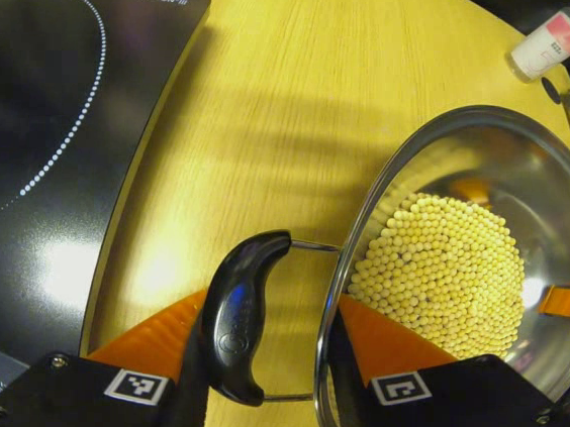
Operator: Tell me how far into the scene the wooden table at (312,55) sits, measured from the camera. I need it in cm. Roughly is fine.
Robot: 23 centimeters
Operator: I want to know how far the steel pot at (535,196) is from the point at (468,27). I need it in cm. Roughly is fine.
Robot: 29 centimeters
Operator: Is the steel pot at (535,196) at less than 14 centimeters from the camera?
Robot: nope
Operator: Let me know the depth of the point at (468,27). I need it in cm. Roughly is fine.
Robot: 31 centimeters
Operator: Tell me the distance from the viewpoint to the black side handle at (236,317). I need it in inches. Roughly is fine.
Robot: 4 inches
